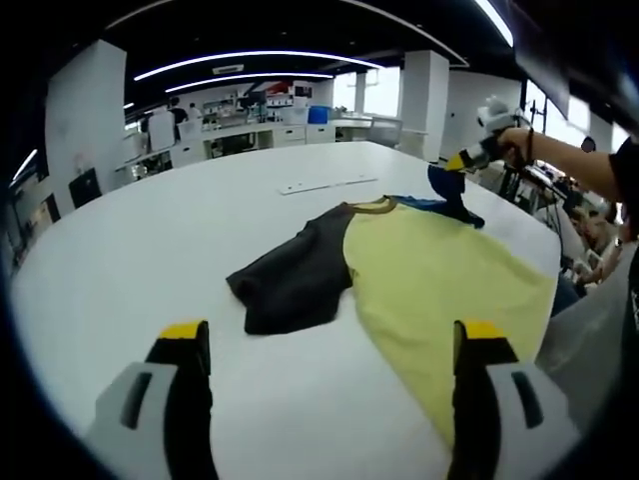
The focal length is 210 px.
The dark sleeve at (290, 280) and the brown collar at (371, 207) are ten inches apart.
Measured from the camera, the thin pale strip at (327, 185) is twenty-two inches away.
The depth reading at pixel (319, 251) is twelve inches.
